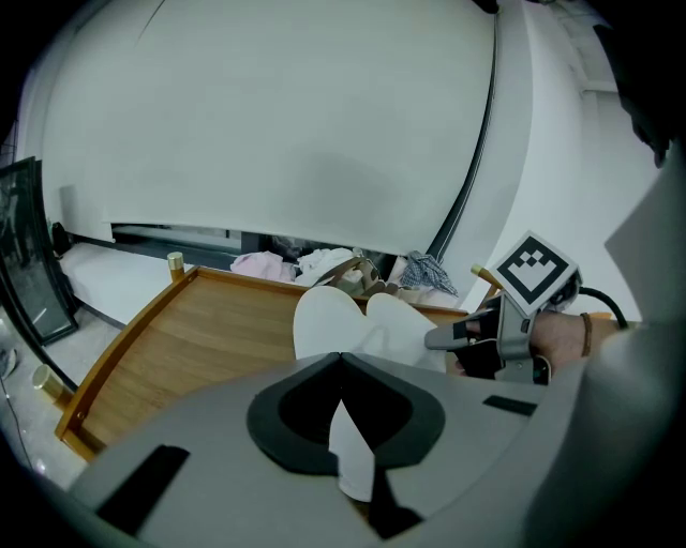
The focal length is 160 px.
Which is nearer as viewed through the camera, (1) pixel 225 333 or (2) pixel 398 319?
(1) pixel 225 333

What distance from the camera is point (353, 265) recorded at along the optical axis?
590mm

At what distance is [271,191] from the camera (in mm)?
509

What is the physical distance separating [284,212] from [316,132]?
0.31 m

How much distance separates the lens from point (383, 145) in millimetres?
487

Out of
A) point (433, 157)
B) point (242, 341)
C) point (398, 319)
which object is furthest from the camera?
point (433, 157)

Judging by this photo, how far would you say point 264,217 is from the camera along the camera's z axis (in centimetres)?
55.6

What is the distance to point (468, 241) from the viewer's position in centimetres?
62.1

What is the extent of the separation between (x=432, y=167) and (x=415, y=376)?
79.1cm

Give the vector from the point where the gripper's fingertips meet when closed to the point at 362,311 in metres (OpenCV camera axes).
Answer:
(0.030, 0.008, 0.158)

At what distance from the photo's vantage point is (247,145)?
407 millimetres

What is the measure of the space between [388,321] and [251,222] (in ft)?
1.93

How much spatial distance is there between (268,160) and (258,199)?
0.468 ft

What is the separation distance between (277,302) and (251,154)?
0.53 m

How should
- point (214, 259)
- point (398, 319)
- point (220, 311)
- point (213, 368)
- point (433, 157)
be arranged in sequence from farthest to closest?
1. point (214, 259)
2. point (433, 157)
3. point (398, 319)
4. point (220, 311)
5. point (213, 368)

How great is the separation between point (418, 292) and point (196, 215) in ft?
2.79

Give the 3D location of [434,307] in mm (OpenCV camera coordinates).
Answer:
(218, 74, 341)

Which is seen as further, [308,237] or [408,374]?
[308,237]

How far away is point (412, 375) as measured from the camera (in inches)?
2.87

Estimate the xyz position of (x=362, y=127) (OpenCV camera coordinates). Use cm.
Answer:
(7.8, -51.9, 44.5)

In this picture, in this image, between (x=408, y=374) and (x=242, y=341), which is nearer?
(x=408, y=374)

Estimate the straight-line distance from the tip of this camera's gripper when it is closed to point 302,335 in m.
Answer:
0.10

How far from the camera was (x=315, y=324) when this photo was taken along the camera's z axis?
0.20 meters

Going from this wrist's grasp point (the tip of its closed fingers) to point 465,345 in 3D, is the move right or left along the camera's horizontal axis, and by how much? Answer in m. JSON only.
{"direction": "right", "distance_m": 0.123}

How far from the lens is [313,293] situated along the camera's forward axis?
249 millimetres

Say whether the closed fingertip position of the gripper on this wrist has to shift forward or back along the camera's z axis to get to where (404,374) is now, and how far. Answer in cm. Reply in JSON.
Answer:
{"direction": "back", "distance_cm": 3.5}

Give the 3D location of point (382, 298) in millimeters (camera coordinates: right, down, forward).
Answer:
(73, 39, 277)
